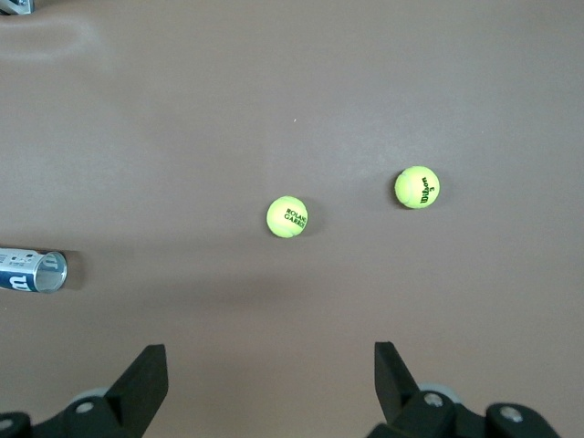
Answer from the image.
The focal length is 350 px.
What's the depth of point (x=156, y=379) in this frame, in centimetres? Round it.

It's about 14 centimetres away.

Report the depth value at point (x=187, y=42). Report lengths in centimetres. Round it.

It's about 61 centimetres away.

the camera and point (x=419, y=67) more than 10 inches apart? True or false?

True

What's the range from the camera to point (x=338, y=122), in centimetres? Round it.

It's about 60 centimetres away.

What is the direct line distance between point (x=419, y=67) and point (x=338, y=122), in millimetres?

About 159 millimetres, straight-line.

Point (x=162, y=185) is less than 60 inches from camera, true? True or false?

True

